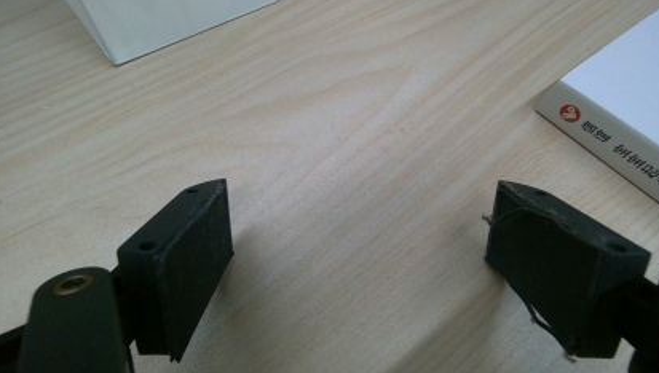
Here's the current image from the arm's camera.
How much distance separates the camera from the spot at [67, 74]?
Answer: 14.0 cm.
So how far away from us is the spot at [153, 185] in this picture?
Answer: The depth is 11.4 cm.
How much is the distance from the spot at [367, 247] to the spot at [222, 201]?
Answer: I'd say 4.4 cm.
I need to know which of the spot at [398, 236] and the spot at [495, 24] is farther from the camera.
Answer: The spot at [495, 24] is farther.
